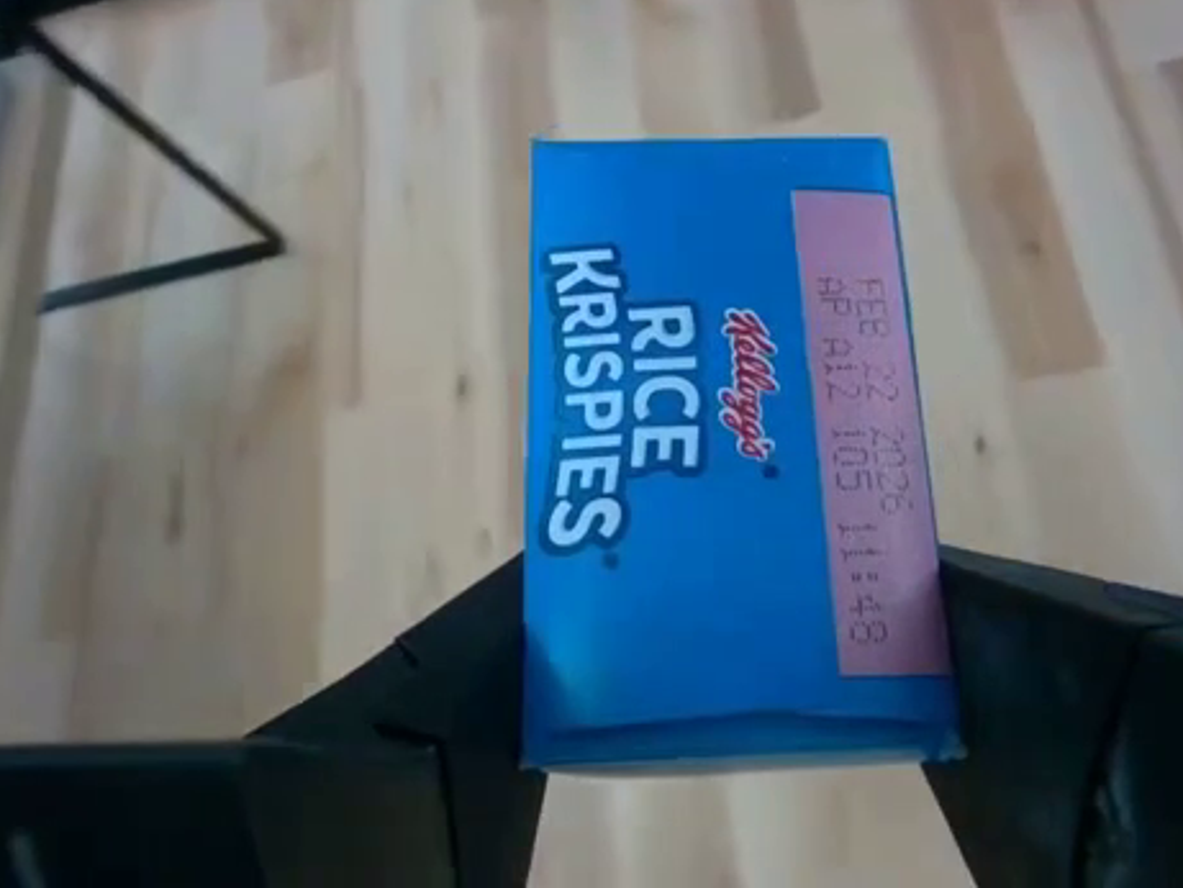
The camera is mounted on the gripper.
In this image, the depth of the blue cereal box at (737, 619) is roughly 3.2 inches.
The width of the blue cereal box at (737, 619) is 1.7 inches.
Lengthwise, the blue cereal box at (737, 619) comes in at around 2.8 inches.
